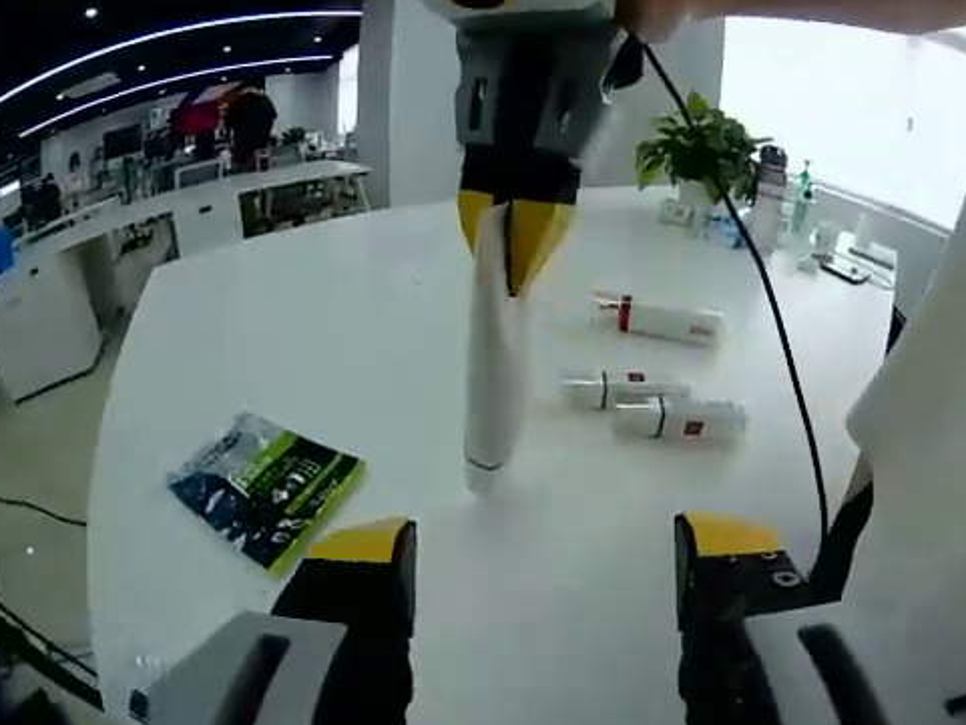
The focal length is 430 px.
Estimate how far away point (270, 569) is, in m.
0.198
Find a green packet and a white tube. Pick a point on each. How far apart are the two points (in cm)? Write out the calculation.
Green packet: at (262, 487), depth ≈ 25.5 cm
White tube: at (493, 392), depth ≈ 21.7 cm
Gap across the image ≈ 20.6 cm
Depth gap = 25.5 - 21.7 = 3.8 cm
Total distance = √(gap across the image² + depth gap²) = √(20.6² + 3.8²) = 20.9 cm
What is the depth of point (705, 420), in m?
0.336
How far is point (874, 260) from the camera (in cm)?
105.5
